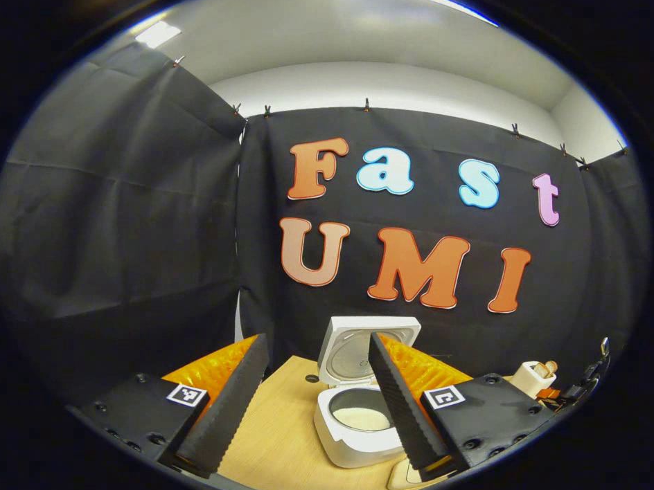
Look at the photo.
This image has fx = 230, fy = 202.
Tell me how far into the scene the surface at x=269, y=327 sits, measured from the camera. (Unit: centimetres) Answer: Approx. 103.2 centimeters.
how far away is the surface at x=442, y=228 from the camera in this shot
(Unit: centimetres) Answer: Approx. 74.5 centimeters.
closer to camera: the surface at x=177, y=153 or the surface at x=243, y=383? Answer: The surface at x=243, y=383.
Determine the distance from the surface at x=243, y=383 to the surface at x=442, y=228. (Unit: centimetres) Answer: Approx. 82.4 centimeters.
